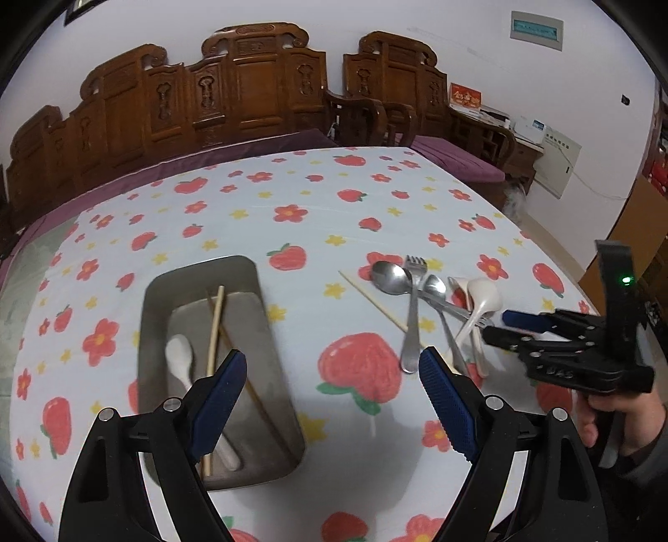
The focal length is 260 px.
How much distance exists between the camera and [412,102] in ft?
3.884

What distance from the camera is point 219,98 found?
88.4 centimetres

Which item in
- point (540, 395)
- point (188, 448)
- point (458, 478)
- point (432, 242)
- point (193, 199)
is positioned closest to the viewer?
point (188, 448)

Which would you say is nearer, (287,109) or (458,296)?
(458,296)

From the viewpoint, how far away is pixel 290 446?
0.178 metres

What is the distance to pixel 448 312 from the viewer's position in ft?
0.925

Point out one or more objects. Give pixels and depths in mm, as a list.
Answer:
- metal tray (267, 333): 250 mm
- carved wooden bench (208, 95): 855 mm

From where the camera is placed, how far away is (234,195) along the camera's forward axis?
439mm

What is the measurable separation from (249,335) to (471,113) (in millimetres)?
1892

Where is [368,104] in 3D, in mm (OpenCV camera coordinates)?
(119, -602, 704)

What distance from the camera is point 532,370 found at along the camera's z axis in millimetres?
137

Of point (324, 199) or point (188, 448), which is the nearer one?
point (188, 448)

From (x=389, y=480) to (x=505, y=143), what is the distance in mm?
1457

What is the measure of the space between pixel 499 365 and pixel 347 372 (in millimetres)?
172

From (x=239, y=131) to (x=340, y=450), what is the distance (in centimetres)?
127.7

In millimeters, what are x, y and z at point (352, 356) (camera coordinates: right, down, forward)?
(18, 71, 240)

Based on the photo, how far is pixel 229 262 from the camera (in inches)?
9.76

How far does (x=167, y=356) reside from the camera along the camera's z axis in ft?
0.666
